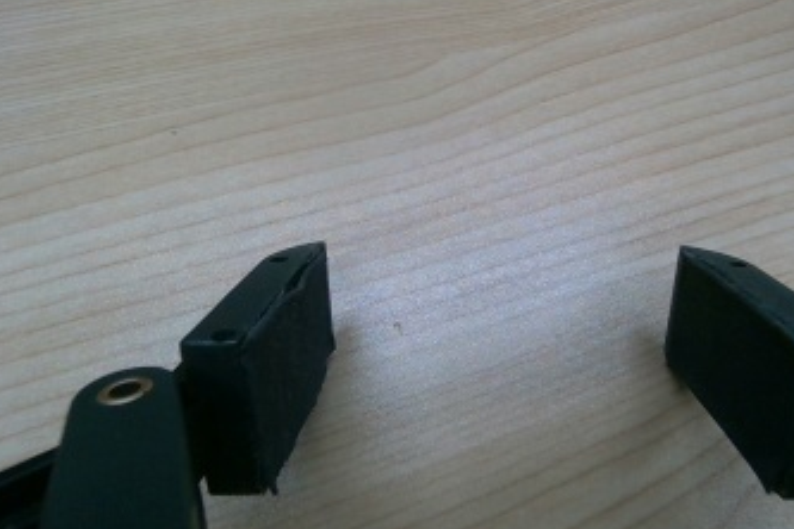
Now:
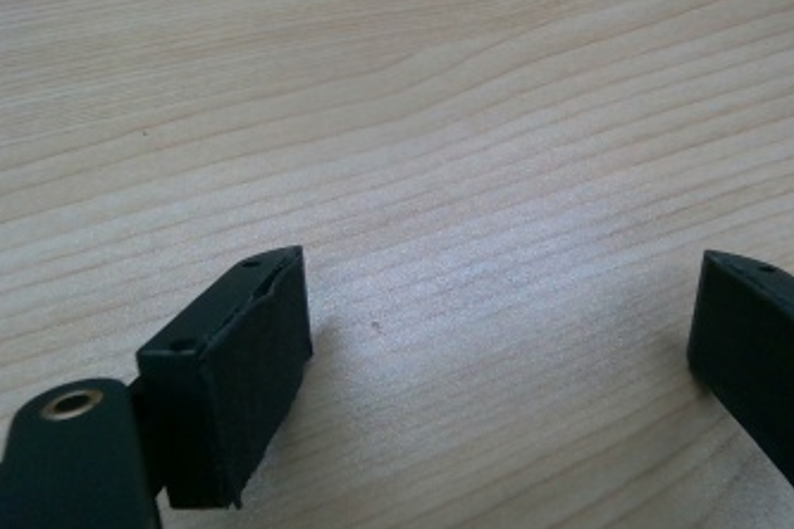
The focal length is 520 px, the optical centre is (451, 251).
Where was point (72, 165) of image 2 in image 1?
[104, 162]
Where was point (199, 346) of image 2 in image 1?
[239, 337]
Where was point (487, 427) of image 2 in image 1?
[506, 429]
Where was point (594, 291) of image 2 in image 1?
[614, 298]
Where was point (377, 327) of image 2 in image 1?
[399, 327]
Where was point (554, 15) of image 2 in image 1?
[576, 25]
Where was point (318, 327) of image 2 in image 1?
[340, 326]
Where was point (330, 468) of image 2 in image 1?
[351, 464]
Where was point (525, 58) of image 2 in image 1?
[548, 67]
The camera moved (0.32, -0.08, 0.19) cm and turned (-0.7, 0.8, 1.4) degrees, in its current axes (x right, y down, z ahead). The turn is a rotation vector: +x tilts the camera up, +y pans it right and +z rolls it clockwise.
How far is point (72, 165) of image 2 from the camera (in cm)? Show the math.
In image 1: (104, 162)
Lens distortion: small
Without the rotation = (104, 162) rotated by (0.7, -0.8, -1.4) degrees = (90, 163)
Shift in x = 90 - 72 = 18 px
Pixels from centre = 90 - 451 = -361 px
Depth = (focal length × move right - pixels from centre × move ahead) / shift = (520 × 0.32 - (-361) × 0.19) / 18 = (166.4 - (-68.59)) / 18 = 234.99 / 18 = 13.1 cm
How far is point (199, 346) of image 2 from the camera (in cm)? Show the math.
In image 1: (239, 337)
Lens distortion: small
Without the rotation = (239, 337) rotated by (0.7, -0.8, -1.4) degrees = (233, 336)
Shift in x = 233 - 199 = 34 px
Pixels from centre = 233 - 451 = -218 px
Depth = (focal length × move right - pixels from centre × move ahead) / shift = (520 × 0.32 - (-218) × 0.19) / 34 = (166.4 - (-41.42)) / 34 = 207.82 / 34 = 6.1 cm
